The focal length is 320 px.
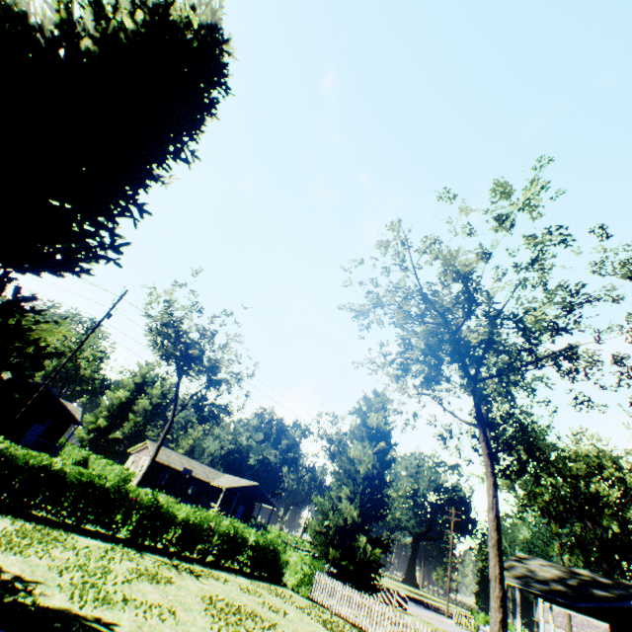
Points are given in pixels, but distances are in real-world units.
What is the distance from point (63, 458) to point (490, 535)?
187 feet

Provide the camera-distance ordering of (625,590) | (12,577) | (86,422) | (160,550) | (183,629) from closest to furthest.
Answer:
1. (12,577)
2. (183,629)
3. (160,550)
4. (625,590)
5. (86,422)

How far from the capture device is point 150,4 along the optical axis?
10273 millimetres

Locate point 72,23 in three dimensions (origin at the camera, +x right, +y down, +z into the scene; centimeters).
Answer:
(-652, -784, 846)

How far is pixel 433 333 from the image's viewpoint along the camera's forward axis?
1859cm

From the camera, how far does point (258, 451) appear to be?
64375 mm

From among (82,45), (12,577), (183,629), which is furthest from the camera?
(82,45)

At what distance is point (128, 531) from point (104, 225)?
1620 cm

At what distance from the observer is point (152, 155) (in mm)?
9820

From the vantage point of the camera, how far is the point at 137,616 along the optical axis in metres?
7.97

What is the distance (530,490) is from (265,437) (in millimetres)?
53589

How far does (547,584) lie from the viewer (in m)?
19.2

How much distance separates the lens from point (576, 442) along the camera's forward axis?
39562mm

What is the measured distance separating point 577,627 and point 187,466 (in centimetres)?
5809

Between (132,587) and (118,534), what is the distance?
25.0 feet

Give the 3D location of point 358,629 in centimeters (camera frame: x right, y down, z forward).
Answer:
(207, 1513, 1525)

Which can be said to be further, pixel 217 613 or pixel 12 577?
pixel 217 613

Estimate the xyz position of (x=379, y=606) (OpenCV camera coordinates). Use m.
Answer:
(3.11, 14.20, 15.43)

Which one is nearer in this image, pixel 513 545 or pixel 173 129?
pixel 173 129

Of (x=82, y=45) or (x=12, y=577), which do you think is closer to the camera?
(x=12, y=577)

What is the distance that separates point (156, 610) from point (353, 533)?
832 inches

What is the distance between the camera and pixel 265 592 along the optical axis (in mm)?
15781

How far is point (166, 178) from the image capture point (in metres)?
13.0
